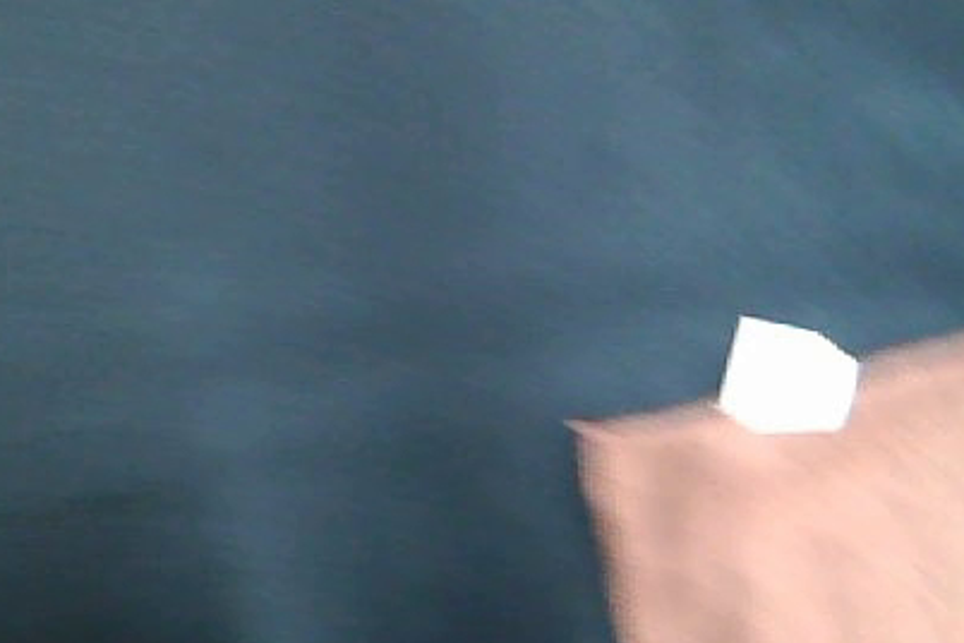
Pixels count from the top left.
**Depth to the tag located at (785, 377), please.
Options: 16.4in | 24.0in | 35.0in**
16.4in

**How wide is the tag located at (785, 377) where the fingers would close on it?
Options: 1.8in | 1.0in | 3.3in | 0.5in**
1.8in

